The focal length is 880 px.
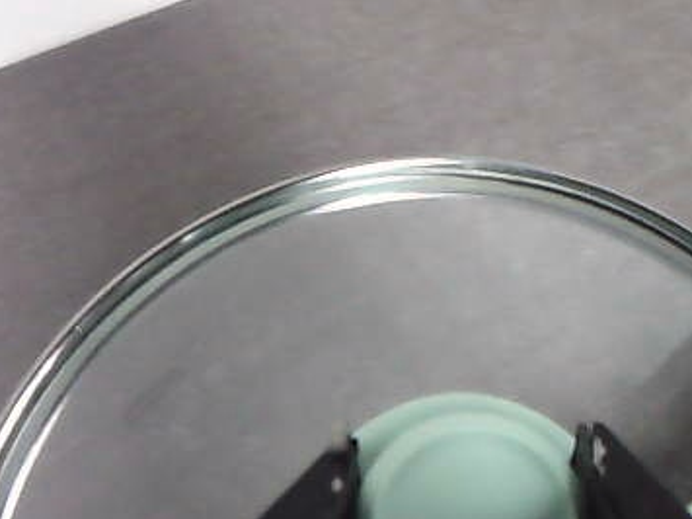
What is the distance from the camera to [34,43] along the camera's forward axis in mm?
497

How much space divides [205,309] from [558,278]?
26.8 cm

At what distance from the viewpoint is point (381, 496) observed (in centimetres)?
10.4

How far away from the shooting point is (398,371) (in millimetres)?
385

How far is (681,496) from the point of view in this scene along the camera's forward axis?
0.367m

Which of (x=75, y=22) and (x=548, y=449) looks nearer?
(x=548, y=449)

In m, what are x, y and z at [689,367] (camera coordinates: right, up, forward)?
(0.157, -0.050, 0.392)

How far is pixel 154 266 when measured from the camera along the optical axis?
163mm

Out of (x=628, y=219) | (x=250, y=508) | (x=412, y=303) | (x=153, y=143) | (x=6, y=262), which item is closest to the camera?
(x=628, y=219)

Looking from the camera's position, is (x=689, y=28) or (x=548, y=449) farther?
(x=689, y=28)

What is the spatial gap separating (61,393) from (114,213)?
308 millimetres

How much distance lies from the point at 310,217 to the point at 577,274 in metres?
0.270

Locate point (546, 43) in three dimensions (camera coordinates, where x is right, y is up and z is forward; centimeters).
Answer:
(11.5, 12.4, 49.7)

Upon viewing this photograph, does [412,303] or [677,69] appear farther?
[677,69]

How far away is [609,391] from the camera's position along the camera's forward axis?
39.2 centimetres

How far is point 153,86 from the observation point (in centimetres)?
49.2

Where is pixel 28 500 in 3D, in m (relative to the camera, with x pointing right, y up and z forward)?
(-0.052, -0.040, 0.157)

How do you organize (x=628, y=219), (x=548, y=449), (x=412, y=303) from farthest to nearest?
(x=412, y=303), (x=628, y=219), (x=548, y=449)

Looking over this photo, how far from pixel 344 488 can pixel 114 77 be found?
427 mm

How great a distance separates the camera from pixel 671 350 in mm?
397

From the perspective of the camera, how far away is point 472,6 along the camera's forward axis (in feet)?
1.682

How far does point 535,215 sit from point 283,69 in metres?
0.345

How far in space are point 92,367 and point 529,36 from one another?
39.8 centimetres
